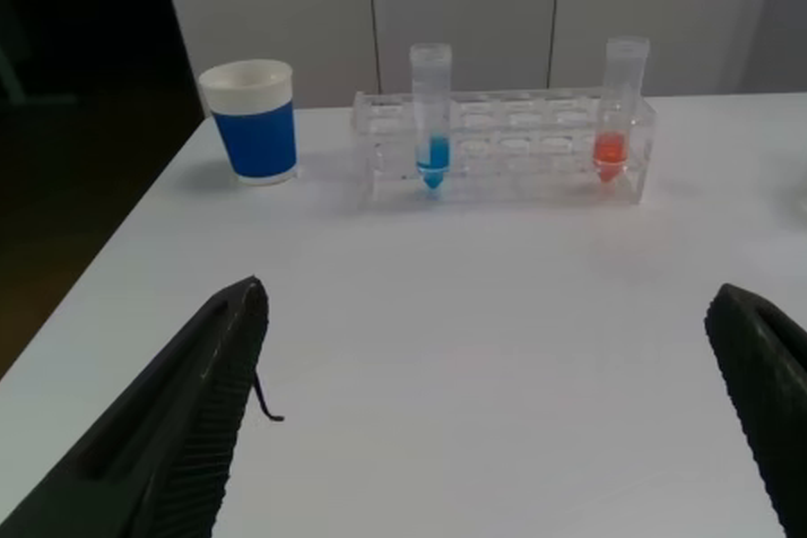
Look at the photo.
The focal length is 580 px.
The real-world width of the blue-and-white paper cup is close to 6.3 cm.
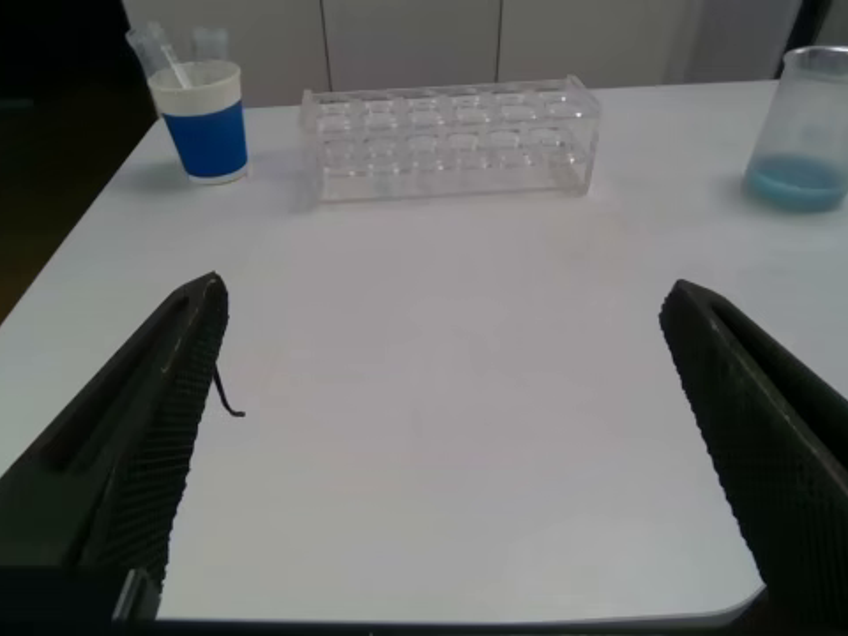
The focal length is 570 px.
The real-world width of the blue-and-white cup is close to 6.2 cm.
